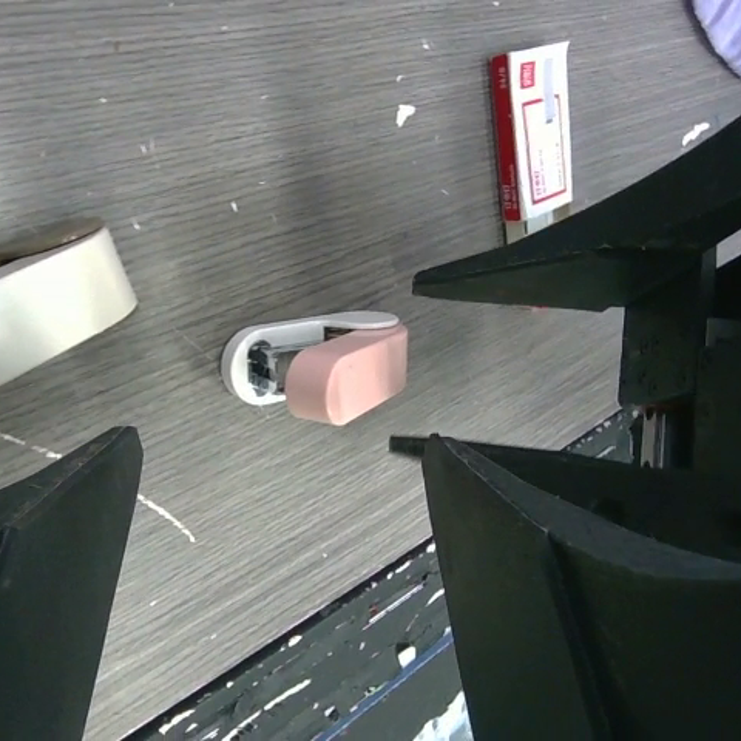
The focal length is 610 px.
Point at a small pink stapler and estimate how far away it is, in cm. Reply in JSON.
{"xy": [335, 366], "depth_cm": 17.6}
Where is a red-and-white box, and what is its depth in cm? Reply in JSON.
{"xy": [530, 91], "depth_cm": 25.1}
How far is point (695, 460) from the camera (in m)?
0.164
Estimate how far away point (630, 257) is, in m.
0.175
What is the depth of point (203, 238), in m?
0.197
